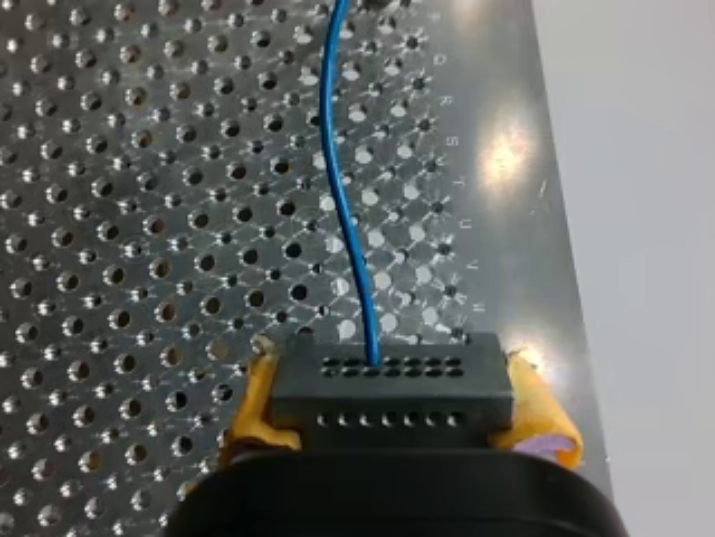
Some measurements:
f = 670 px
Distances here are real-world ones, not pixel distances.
distance the point at (284, 66) to the point at (244, 148) - 4 cm
the point at (81, 206)–the point at (354, 66) distance - 14 cm
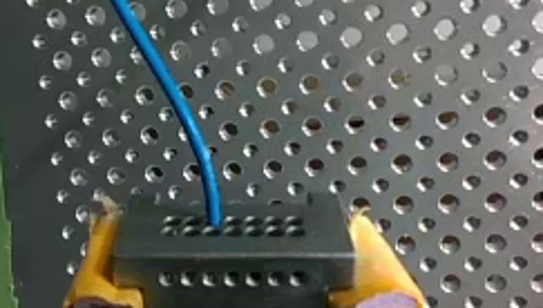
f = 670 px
distance the point at (246, 10) to the single dark connector seen at (233, 253) - 21 cm
the point at (182, 12)–the point at (517, 99) distance - 16 cm
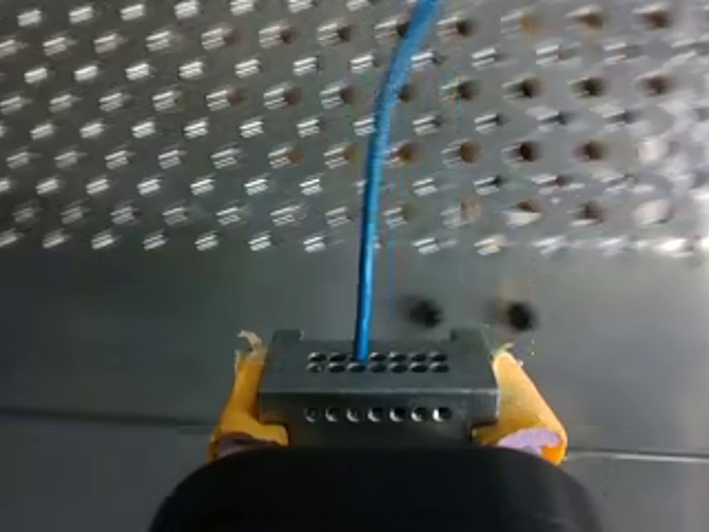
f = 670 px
distance the point at (227, 56) to the point at (169, 43) - 2 cm
the point at (76, 320)–the grey connector block seen at (382, 377) distance - 17 cm
